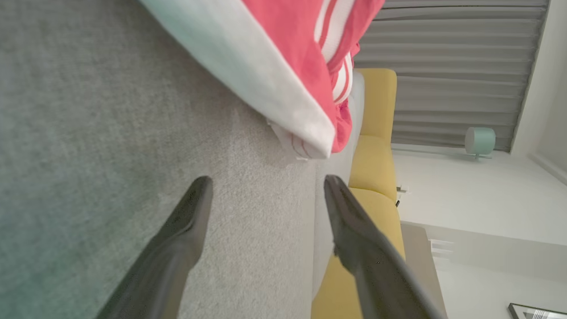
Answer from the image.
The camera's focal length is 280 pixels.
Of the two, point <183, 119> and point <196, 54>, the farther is point <183, 119>.
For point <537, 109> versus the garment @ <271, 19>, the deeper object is point <537, 109>.
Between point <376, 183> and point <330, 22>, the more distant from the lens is point <376, 183>.
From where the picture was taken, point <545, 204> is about 223.0cm away.
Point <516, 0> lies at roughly 289.7cm from the camera.
